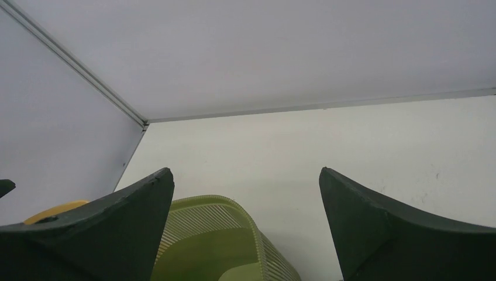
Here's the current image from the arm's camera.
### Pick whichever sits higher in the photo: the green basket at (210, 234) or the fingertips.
In the photo, the fingertips appear higher than the green basket at (210, 234).

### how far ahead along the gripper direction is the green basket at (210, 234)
6.1 cm along the approach axis.

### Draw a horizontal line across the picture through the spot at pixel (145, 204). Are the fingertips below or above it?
In the picture, the fingertips are above the spot at pixel (145, 204).

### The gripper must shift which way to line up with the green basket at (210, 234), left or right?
Looks like left.

